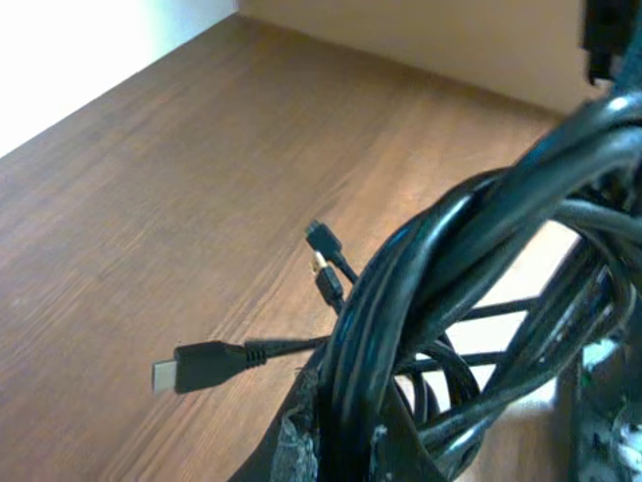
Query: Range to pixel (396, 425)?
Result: 69 mm
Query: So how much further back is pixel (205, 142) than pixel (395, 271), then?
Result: 555 mm
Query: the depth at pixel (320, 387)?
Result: 87 mm
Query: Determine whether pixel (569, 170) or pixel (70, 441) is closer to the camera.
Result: Pixel (569, 170)
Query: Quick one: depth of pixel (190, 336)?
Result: 443 mm
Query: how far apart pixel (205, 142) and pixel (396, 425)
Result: 627 mm
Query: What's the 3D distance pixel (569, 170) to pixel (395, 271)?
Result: 41 mm
